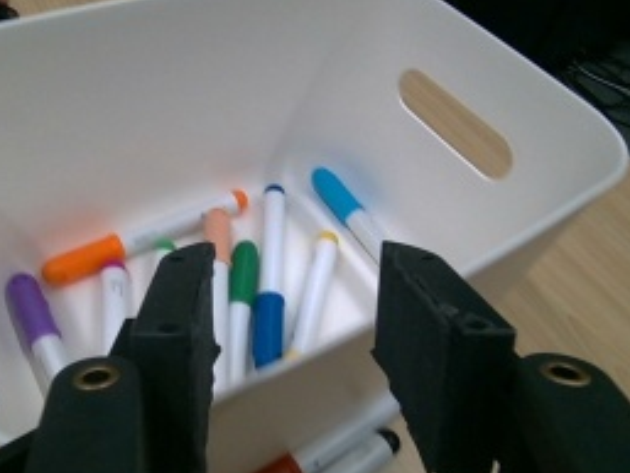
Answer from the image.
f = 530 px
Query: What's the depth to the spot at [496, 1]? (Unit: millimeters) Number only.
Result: 1593
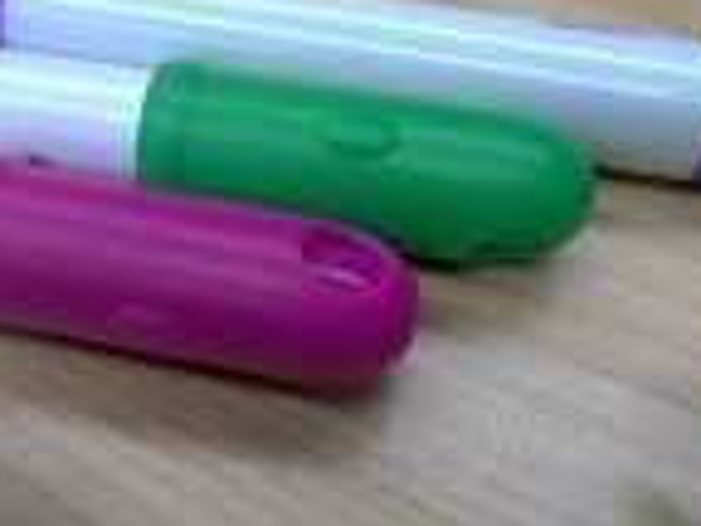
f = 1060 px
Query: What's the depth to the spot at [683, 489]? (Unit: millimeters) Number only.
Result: 112
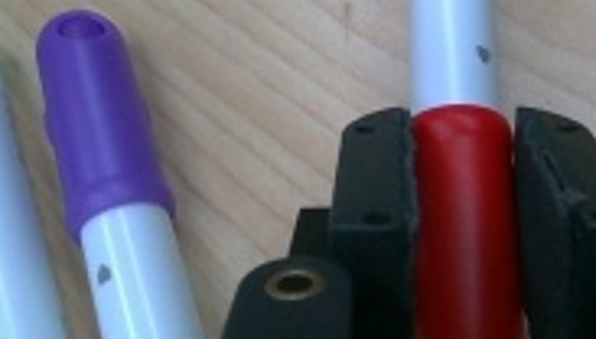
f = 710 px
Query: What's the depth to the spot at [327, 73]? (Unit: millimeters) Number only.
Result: 141
